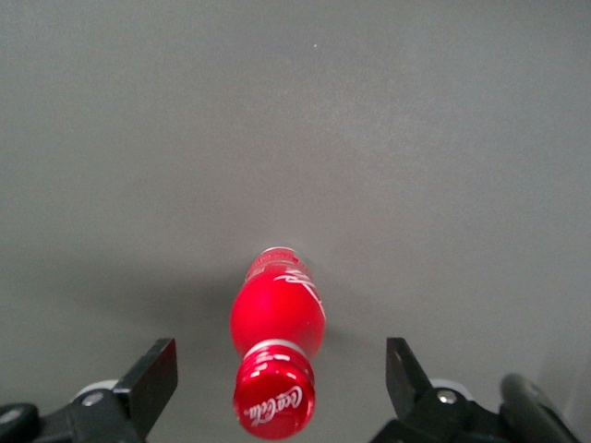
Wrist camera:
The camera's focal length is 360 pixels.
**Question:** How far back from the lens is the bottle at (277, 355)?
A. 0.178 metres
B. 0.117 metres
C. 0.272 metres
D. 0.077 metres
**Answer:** B

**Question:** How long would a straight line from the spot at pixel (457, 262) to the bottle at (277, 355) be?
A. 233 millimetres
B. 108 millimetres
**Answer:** A

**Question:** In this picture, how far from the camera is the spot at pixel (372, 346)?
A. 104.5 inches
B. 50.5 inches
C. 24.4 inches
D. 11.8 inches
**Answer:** D

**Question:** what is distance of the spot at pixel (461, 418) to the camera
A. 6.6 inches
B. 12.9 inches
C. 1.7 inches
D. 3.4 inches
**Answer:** D

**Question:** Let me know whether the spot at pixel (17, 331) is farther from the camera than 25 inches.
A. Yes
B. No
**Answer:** B

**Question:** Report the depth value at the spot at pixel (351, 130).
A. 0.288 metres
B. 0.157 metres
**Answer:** A

